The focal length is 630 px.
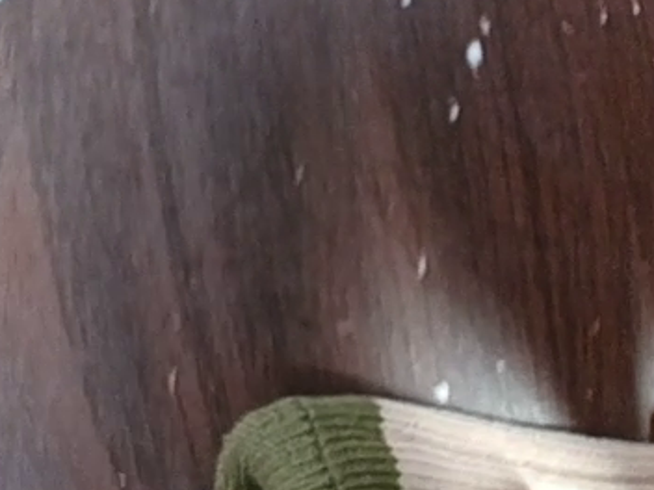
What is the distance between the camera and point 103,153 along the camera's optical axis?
3.99 inches

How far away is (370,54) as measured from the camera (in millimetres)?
107

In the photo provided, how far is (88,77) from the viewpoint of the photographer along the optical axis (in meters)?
0.101

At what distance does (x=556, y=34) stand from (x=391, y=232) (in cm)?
5.2

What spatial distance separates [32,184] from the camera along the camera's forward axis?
0.327ft

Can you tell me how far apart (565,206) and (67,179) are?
89 millimetres

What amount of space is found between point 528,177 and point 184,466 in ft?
0.260

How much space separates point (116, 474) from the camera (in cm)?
9.9

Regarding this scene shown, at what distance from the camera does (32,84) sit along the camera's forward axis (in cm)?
10.0

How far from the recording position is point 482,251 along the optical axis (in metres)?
0.107

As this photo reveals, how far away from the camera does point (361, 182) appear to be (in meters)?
0.106

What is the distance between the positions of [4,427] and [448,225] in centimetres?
8.6

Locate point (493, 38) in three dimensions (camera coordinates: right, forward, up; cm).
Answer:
(3.1, 10.9, 3.9)

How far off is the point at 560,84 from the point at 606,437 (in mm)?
69

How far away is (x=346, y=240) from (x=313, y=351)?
20mm

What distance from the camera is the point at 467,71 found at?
0.356 feet

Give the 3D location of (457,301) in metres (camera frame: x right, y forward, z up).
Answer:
(0.023, 0.107, -0.010)

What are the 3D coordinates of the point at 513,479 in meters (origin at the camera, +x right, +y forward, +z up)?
(0.033, 0.104, -0.043)
